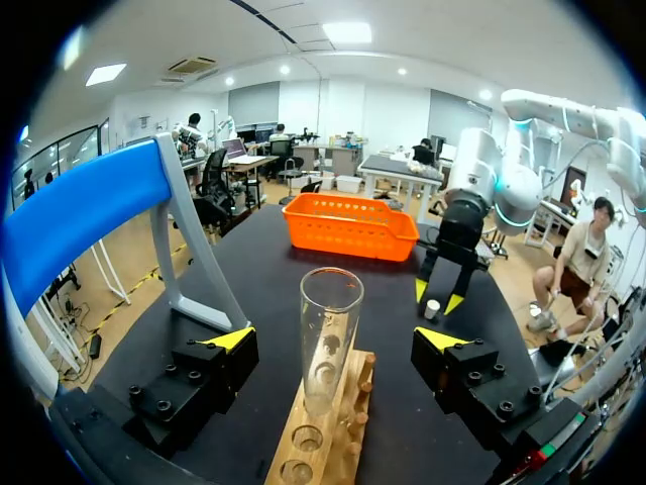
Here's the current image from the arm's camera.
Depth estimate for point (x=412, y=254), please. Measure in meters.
0.493 meters
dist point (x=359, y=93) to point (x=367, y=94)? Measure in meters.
0.250 meters
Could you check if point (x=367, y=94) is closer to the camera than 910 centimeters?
yes
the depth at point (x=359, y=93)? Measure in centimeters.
381.4 centimeters
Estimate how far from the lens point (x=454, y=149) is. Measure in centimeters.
393.8 centimeters
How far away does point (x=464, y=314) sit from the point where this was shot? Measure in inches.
12.7 inches
